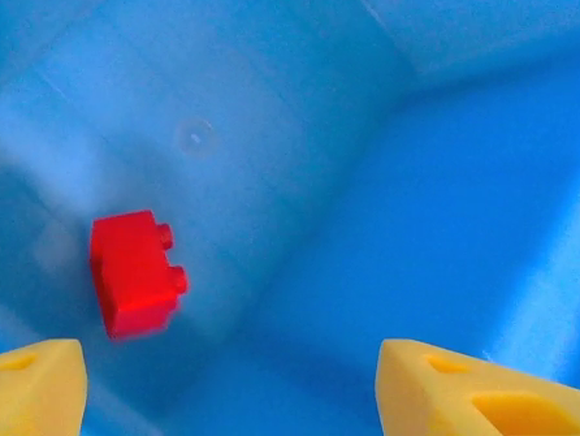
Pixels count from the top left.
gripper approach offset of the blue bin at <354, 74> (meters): 0.169
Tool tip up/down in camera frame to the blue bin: up
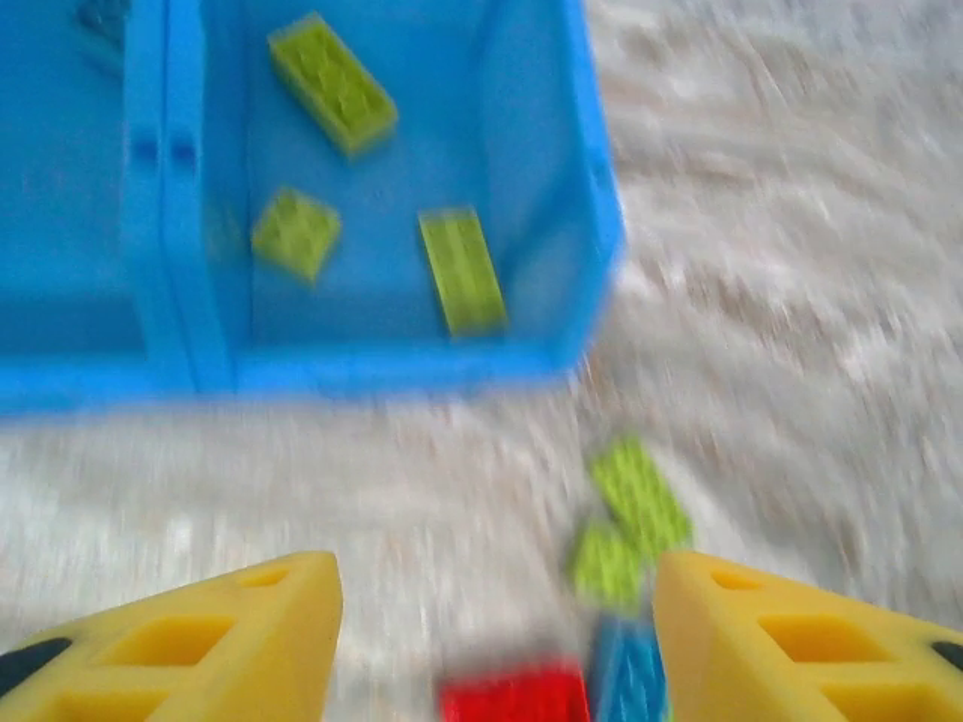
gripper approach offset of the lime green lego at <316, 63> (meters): 0.263
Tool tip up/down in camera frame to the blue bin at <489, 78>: up
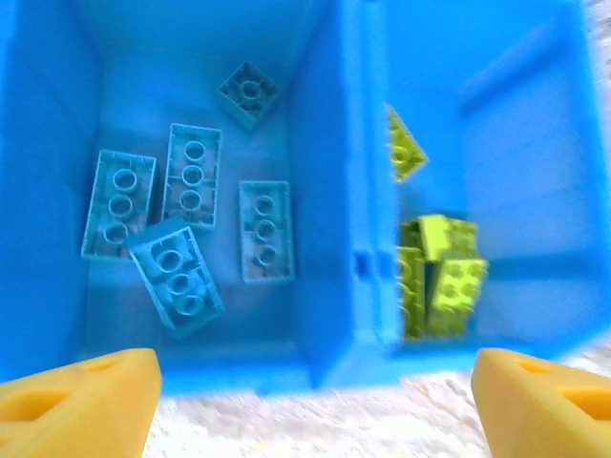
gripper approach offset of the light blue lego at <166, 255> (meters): 0.115
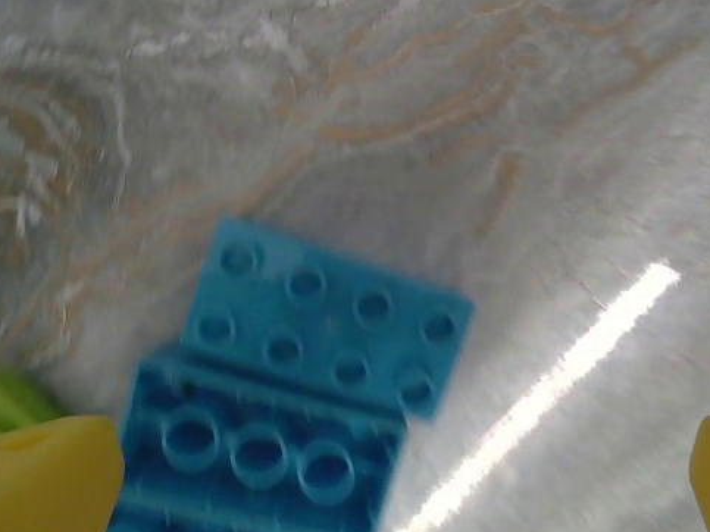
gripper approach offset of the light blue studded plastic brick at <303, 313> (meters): 0.044
